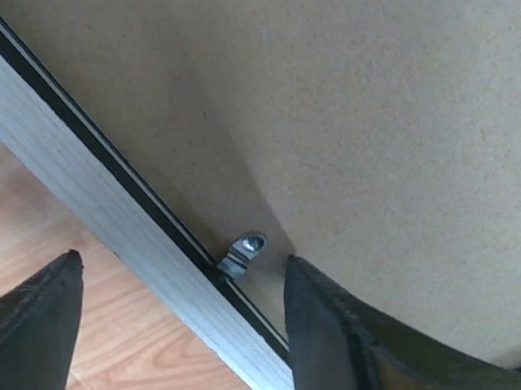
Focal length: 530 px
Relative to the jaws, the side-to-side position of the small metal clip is 1.9 centimetres to the right.
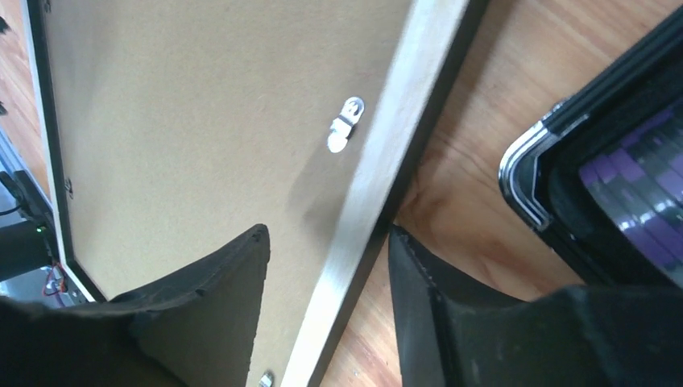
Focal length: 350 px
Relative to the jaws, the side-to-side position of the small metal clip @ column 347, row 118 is 1.0 centimetres to the right.
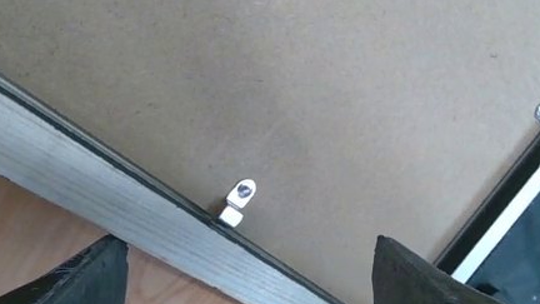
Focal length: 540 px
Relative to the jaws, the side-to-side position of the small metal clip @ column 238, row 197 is 0.4 centimetres to the left.
